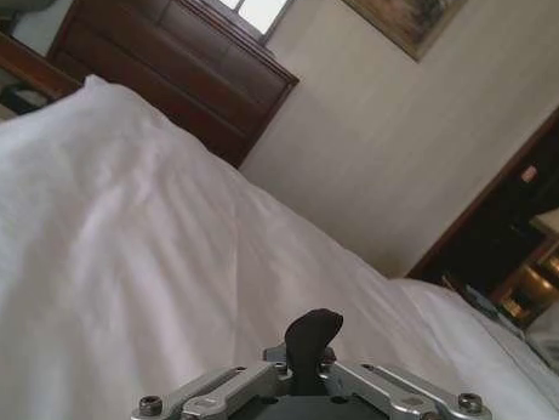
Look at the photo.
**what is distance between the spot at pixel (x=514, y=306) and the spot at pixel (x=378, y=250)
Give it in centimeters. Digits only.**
132.0

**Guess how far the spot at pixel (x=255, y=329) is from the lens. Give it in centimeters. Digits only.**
59.9

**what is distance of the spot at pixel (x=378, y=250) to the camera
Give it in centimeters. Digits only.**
352.6

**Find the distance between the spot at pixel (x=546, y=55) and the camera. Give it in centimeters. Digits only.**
315.2

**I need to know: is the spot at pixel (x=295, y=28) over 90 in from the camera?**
Yes.

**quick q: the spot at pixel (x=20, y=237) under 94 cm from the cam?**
Yes.

